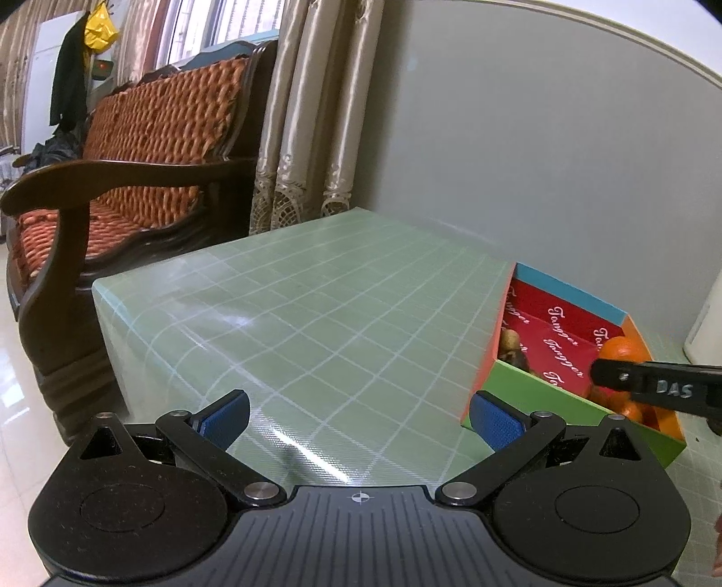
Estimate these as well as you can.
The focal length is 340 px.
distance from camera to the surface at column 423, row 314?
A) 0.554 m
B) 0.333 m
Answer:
B)
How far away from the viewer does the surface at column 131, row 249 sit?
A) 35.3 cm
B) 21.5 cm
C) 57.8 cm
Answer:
C)
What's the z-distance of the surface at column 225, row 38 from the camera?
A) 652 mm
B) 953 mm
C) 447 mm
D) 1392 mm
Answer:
B)
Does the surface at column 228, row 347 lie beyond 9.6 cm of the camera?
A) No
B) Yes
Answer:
B)
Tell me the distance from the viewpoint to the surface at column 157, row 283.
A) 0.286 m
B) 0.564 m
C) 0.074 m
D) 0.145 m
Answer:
A)
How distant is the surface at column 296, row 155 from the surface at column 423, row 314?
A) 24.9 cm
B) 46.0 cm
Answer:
B)
